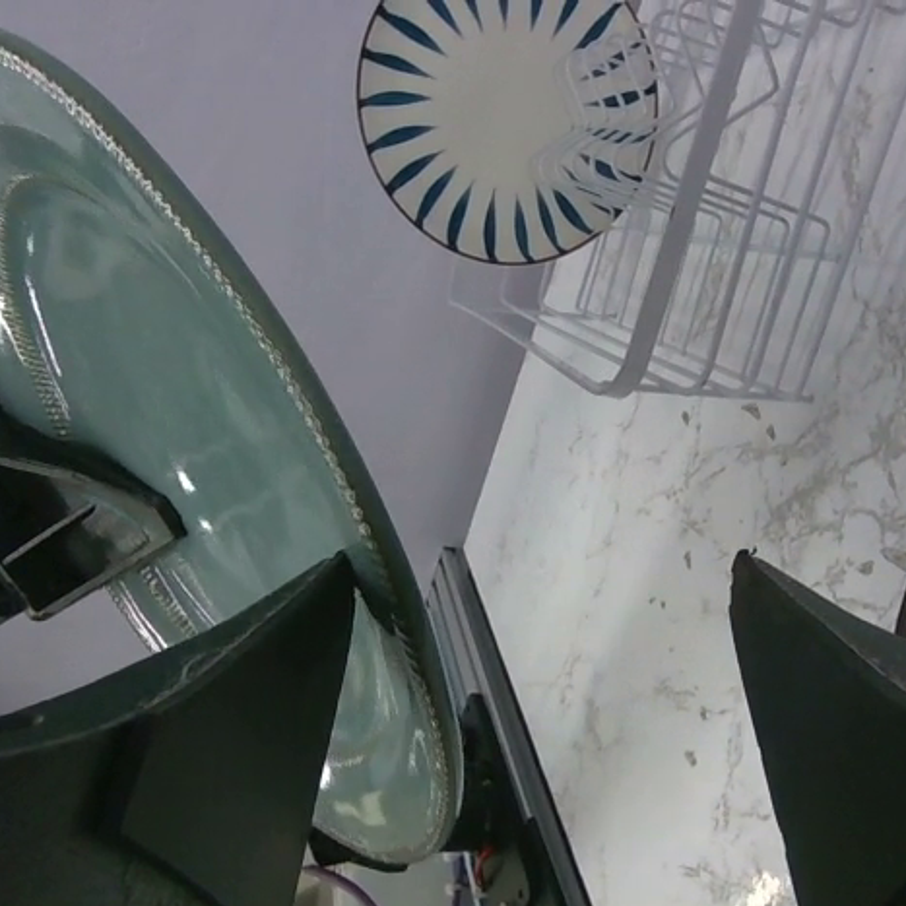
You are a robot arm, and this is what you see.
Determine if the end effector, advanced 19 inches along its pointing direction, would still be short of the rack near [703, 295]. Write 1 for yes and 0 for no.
0
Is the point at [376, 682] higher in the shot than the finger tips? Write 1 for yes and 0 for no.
0
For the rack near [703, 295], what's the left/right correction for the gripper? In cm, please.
right: 9.5 centimeters
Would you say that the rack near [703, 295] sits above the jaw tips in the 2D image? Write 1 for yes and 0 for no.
1
